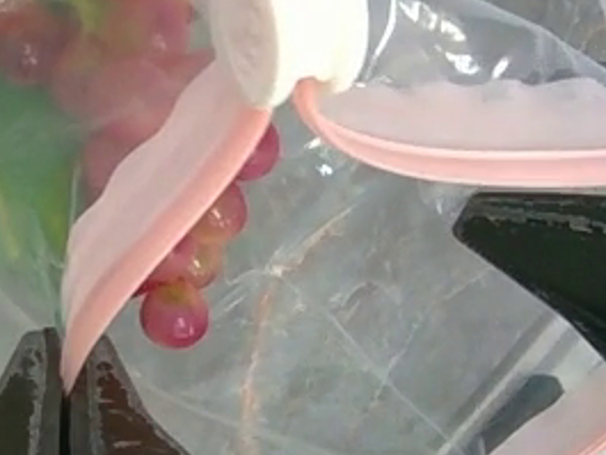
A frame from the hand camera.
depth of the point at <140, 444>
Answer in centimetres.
Around 9.8 cm
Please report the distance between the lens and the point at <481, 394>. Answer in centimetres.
Around 49.8 cm
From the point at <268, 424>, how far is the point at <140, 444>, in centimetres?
Around 30.7 cm
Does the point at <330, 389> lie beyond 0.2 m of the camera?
Yes
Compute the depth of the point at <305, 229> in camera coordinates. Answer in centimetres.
Around 41.9 cm
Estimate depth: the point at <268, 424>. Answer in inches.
Around 15.7 in
